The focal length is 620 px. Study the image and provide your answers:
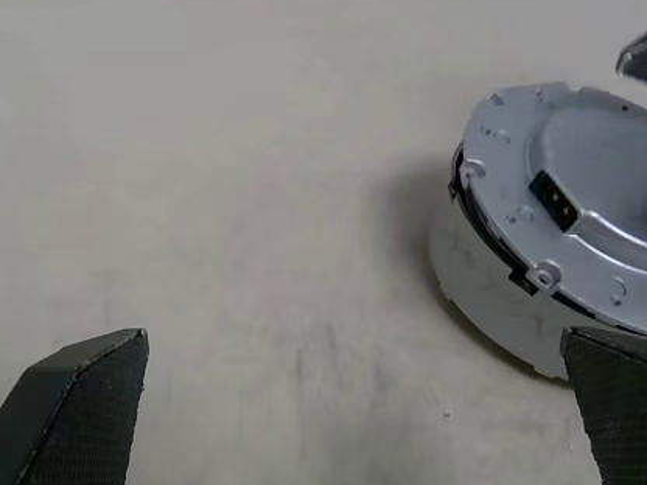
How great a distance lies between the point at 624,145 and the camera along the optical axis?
0.18 m

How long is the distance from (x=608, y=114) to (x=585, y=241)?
0.05 m

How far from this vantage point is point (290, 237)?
0.622 feet

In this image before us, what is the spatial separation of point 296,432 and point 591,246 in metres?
0.09

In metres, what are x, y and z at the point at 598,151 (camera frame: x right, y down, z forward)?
(0.073, -0.024, 0.170)

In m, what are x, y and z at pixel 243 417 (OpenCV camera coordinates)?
(-0.020, 0.043, 0.147)

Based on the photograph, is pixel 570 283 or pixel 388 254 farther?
pixel 388 254

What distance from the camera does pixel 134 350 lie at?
0.304ft

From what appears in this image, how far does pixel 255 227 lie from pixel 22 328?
0.07 m

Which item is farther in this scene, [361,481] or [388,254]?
[388,254]

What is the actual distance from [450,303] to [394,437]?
0.159 ft

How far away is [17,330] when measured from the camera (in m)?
0.15

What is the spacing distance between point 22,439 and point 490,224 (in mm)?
119

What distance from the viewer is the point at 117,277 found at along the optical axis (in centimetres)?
16.7

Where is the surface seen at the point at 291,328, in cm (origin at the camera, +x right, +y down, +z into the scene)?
(-0.9, 2.4, 16.8)

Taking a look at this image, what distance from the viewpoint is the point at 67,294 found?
16.0 centimetres

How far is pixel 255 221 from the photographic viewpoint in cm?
19.1

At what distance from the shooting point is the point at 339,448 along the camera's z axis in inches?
5.78

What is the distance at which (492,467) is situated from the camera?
15.2 cm
